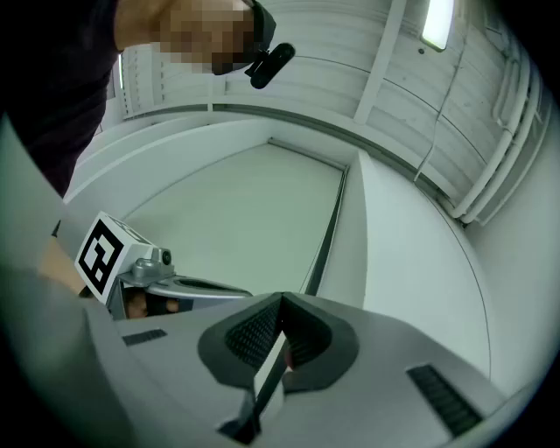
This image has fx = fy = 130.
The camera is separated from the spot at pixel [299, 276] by 38 cm.
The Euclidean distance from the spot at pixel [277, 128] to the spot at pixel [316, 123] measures 36 cm.
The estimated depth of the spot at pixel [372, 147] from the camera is 94 cm.
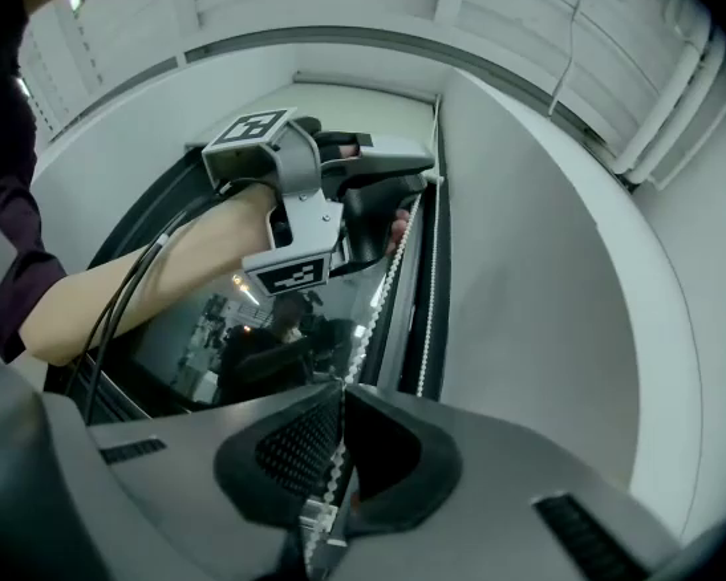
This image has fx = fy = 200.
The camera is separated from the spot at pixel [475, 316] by 24 cm.
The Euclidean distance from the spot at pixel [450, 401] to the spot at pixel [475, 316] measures 11 cm.
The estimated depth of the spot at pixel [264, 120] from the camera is 12 cm.
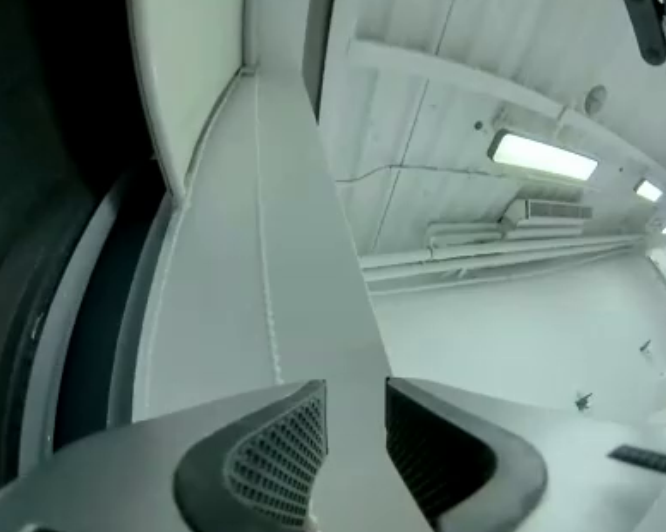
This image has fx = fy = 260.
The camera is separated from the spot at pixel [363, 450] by 18 cm.
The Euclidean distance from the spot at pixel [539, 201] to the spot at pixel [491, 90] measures 131 cm.
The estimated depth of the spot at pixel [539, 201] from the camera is 180 cm.
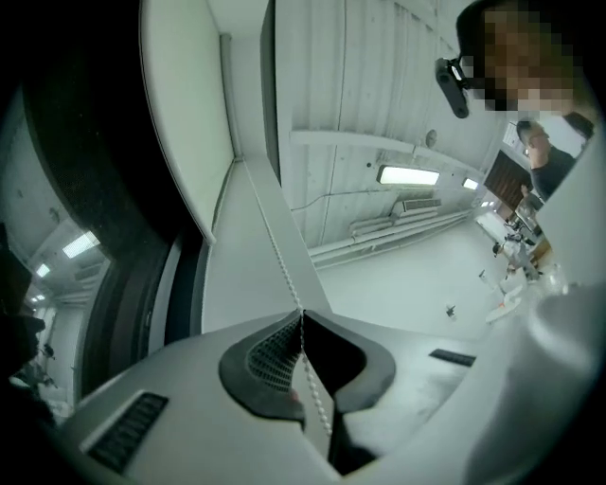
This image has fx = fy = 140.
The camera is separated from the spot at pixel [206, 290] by 23 cm.
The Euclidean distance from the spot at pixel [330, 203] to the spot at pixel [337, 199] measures 9 cm.
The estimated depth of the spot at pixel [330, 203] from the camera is 166 cm.
